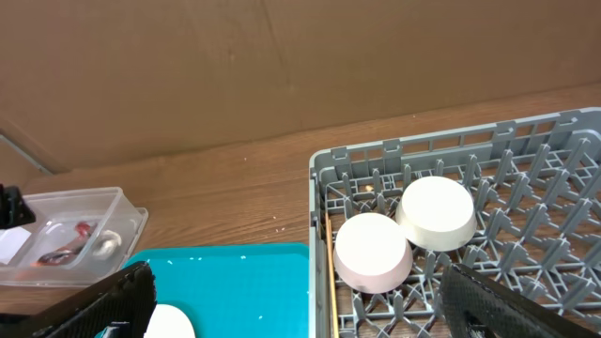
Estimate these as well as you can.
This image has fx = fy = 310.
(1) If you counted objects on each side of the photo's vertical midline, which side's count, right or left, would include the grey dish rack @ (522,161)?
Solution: Right.
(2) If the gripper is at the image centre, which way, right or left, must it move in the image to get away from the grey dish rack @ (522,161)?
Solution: Left.
